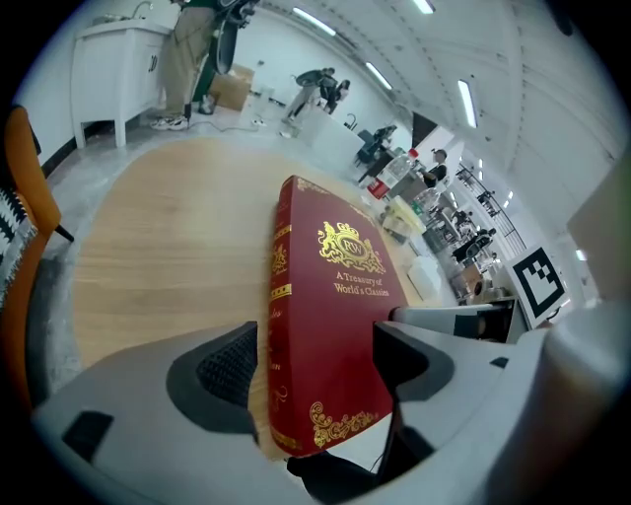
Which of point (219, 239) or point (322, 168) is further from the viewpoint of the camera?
point (322, 168)

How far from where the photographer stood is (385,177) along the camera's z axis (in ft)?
1.36

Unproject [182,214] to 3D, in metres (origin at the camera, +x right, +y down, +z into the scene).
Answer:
(-0.145, -0.040, 0.128)

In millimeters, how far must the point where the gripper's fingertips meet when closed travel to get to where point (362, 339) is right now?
47

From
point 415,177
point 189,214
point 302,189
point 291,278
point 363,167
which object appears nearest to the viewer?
point 291,278

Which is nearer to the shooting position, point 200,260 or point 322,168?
point 200,260

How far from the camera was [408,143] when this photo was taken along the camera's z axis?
4.24 meters

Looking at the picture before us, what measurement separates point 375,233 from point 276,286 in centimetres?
19.2

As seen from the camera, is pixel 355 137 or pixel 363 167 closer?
pixel 355 137

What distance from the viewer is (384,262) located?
0.20 m

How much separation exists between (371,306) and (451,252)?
524.6cm

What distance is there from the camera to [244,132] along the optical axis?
4.218 ft

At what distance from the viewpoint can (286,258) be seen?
0.12 metres

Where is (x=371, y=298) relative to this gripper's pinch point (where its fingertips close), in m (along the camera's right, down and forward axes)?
(0.049, -0.004, 0.037)

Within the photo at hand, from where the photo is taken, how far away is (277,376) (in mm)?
80

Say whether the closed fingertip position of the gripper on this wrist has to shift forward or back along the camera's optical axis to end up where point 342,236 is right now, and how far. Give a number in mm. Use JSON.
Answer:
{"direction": "forward", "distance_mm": 69}

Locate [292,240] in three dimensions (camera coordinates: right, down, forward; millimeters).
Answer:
(-21, -10, 131)

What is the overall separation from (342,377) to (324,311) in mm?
50

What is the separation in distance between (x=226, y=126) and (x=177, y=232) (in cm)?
188.1

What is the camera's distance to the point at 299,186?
18.7cm

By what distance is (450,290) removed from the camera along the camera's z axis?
117.37 inches

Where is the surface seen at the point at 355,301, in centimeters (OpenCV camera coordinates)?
(3.6, 4.7, 13.4)

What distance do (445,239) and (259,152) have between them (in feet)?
15.38

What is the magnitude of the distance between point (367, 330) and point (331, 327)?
0.147 feet

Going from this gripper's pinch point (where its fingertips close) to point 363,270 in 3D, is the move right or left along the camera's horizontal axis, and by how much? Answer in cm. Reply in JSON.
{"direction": "right", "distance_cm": 4.5}

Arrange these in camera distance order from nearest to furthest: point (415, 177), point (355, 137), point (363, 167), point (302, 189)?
1. point (302, 189)
2. point (415, 177)
3. point (355, 137)
4. point (363, 167)

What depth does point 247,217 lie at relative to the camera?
0.18 metres
